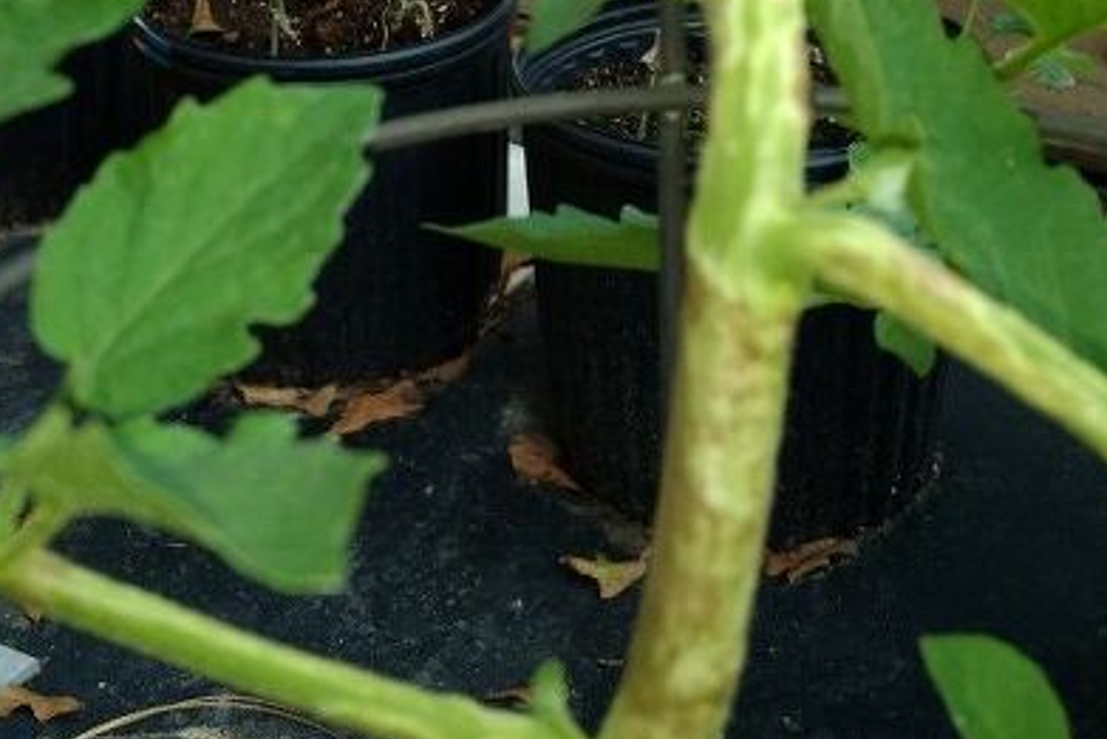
the black plastic pot at [621, 335] span across - 0.24m.
the black plastic pot at [621, 335] z distance from camera - 1.69m.
